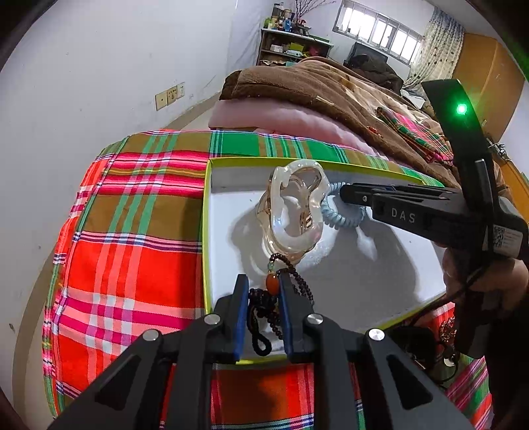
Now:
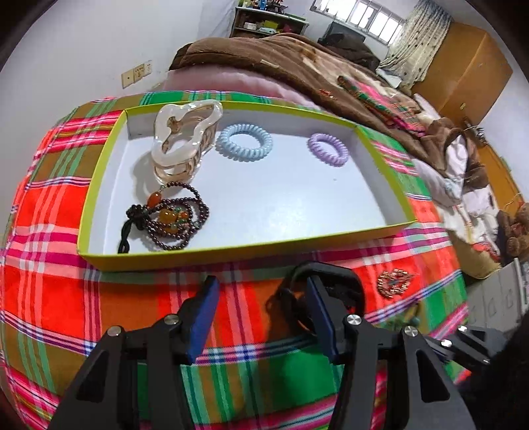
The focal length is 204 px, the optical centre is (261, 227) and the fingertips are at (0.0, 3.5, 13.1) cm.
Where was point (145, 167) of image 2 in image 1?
[246, 236]
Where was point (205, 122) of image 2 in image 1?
[317, 194]
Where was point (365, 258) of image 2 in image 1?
[432, 313]
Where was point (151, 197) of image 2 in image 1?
[268, 279]
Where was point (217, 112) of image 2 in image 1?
[325, 181]
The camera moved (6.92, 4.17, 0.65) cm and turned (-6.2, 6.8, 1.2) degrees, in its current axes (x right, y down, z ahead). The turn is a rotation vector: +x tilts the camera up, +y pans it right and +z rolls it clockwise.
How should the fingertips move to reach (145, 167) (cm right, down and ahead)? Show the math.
Same point in image 1: (246, 236)
Lens distortion: too large to triangulate
Depth ~ 15.1 cm
Right of the camera ~ -10.1 cm
Down from the camera ~ -5.2 cm
From the fingertips = (right, down, depth) - fingertips = (-10.1, -5.2, 15.1) - (0.0, 3.5, 13.1) = (-10.1, -8.7, 2.0) cm
If I closed now, would that point be between the fingertips? no
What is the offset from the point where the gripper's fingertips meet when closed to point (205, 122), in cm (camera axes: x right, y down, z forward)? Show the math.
Same point in image 1: (317, 194)
Lens distortion: too large to triangulate
Depth ~ 14.4 cm
Right of the camera ~ -4.5 cm
Down from the camera ~ -8.4 cm
From the fingertips = (right, down, depth) - fingertips = (-4.5, -8.4, 14.4) - (0.0, 3.5, 13.1) = (-4.5, -11.9, 1.3) cm
If I closed now, would that point be between the fingertips? no
